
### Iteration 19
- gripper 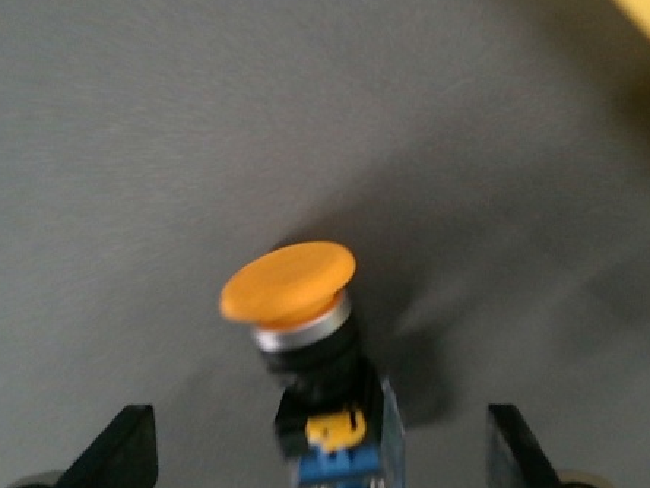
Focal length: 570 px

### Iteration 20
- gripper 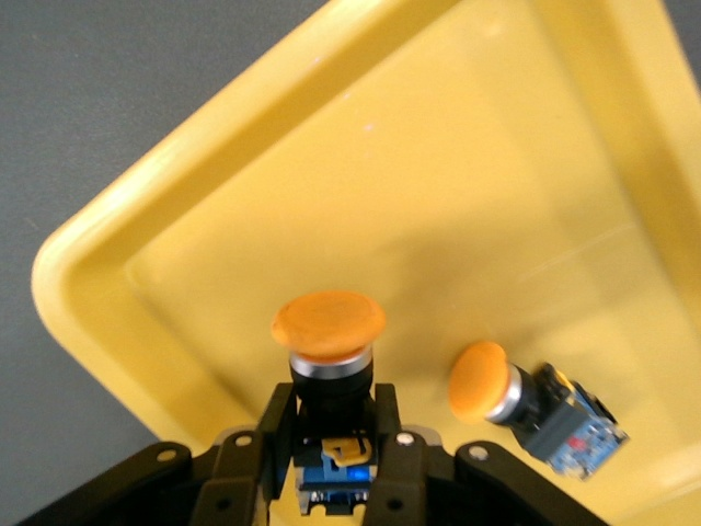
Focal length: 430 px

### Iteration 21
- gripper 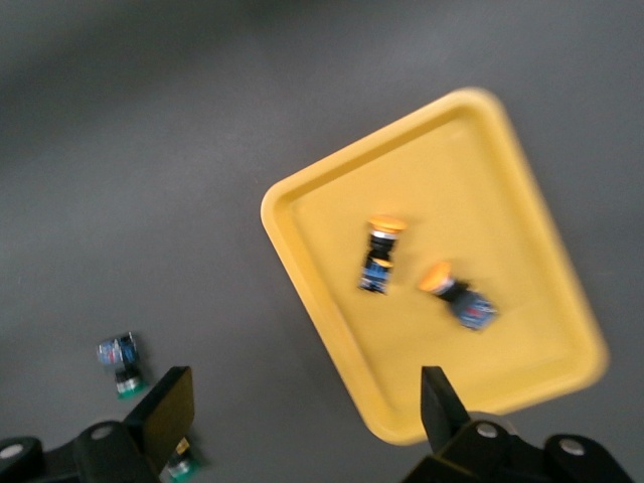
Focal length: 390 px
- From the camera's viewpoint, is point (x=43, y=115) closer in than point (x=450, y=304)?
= No.
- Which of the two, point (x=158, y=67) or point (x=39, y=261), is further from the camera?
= point (x=39, y=261)
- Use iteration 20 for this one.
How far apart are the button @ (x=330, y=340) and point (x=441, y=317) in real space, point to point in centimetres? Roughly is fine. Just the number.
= 9
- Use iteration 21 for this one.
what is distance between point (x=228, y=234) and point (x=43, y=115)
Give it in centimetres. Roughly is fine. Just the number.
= 28
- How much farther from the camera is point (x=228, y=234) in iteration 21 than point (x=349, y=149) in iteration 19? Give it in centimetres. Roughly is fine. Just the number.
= 31
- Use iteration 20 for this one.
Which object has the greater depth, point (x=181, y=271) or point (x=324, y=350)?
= point (x=181, y=271)
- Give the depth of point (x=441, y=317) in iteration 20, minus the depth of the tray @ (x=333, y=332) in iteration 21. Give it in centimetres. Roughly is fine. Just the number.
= -24
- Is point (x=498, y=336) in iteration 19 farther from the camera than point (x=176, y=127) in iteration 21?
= No.
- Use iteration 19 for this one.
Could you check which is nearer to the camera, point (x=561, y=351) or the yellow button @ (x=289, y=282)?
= yellow button @ (x=289, y=282)
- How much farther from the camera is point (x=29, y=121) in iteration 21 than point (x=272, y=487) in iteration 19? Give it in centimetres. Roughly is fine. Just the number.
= 27
